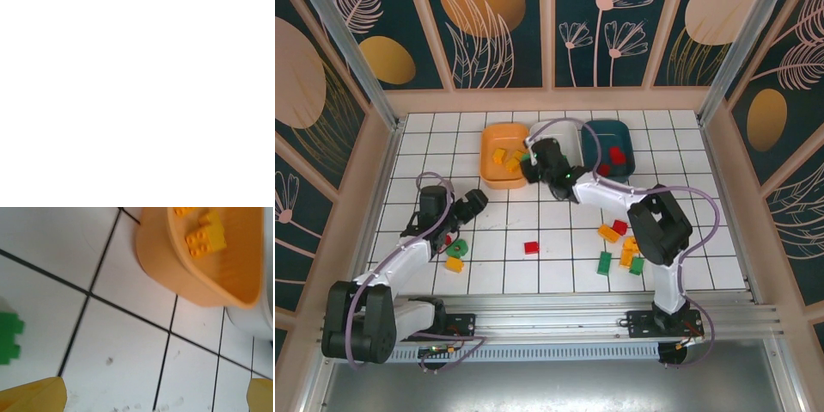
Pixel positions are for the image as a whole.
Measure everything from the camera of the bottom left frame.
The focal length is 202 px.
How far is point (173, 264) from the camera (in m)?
0.174
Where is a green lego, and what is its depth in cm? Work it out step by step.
Position in the image: (4, 343)
Edges: (7, 312), (7, 364)
Size in the image = 364 − 312 = 52 px
True size ≈ 3.1 cm
Depth = focal length × true size ÷ size in the image = 202 × 3.1 ÷ 52 = 12.0 cm
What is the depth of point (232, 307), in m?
0.295
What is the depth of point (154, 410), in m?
0.201
